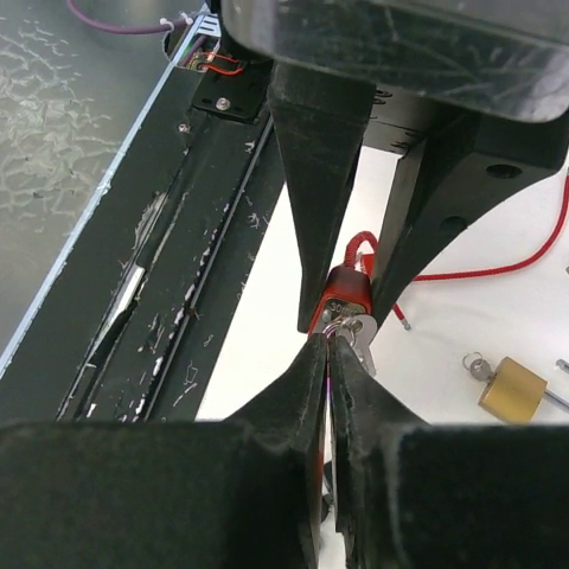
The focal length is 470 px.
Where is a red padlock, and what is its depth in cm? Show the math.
Position in the image: (345, 296)
Endpoints: (321, 297), (366, 313)
Size in pixels = sqrt((366 - 321)^2 + (313 - 297)^2) = 48 px
True size: about 1.7 cm
Depth = focal length * true size / size in pixels = 470 * 1.7 / 48 = 16.6 cm
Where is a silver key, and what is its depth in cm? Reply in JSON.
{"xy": [358, 331], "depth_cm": 16.4}
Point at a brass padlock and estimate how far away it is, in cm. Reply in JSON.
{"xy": [513, 394], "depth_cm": 37.7}
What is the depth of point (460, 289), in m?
0.427
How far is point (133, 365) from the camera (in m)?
0.387
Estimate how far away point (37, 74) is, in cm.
50.2
